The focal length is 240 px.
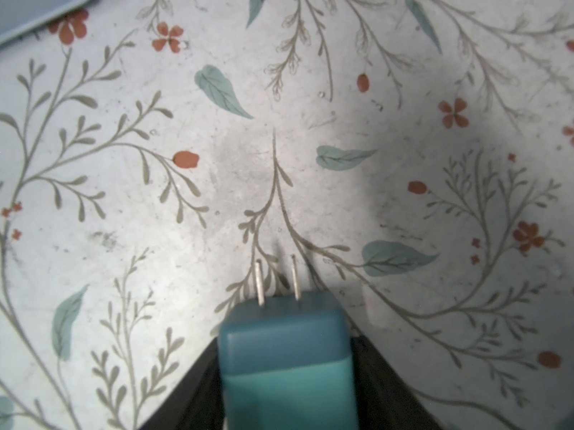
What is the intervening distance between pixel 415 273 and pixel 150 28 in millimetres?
156

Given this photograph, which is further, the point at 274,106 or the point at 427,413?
the point at 274,106

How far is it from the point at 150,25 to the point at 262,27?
0.052 m

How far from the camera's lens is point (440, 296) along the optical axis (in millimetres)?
98

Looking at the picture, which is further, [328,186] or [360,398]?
[328,186]

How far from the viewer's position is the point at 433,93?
10.5cm

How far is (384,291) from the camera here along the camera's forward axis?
0.325 feet

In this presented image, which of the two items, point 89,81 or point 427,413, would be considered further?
point 89,81

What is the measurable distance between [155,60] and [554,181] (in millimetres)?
184

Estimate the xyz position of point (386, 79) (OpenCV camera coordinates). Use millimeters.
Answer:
(45, -57, 107)

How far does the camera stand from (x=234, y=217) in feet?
0.341

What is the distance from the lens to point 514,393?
94 millimetres

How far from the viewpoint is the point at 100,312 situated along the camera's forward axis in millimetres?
102

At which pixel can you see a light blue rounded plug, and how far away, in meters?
(283,368), 0.072 meters

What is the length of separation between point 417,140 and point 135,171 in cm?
12.3

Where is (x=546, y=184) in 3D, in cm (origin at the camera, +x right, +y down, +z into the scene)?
(11.3, -1.2, 10.0)

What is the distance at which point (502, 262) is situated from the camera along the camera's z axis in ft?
0.323

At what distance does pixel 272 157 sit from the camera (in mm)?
106
